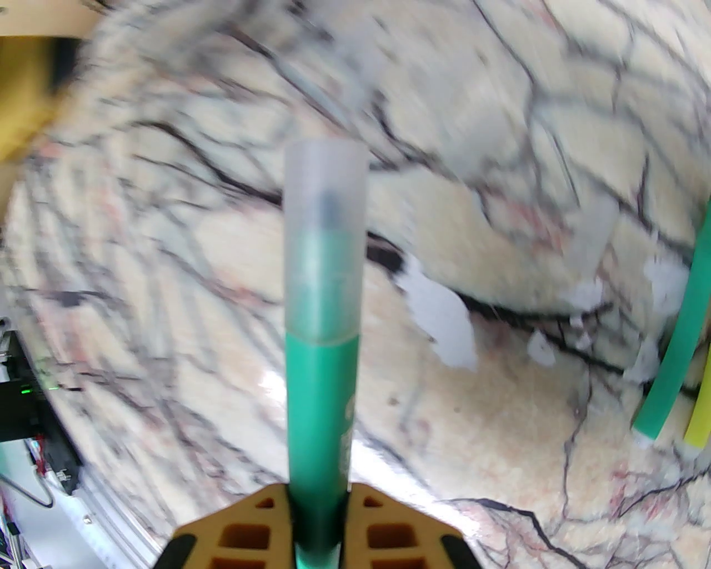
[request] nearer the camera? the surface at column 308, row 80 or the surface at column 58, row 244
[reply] surface at column 308, row 80
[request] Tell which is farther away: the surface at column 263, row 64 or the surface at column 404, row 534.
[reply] surface at column 263, row 64
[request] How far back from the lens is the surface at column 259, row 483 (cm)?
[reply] 17.7
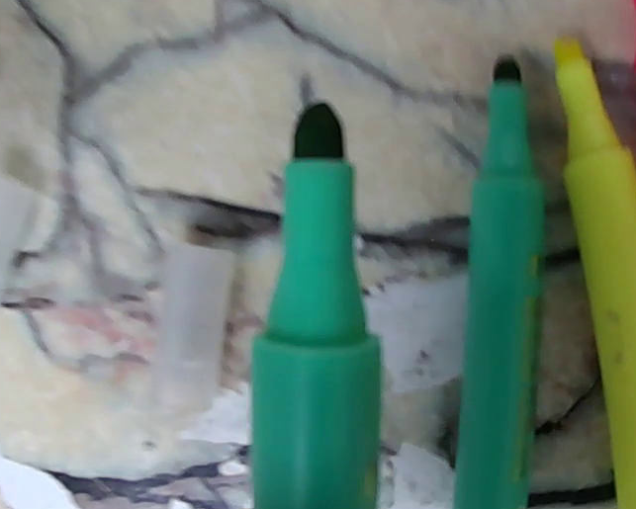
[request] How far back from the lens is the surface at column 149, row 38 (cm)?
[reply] 15.6
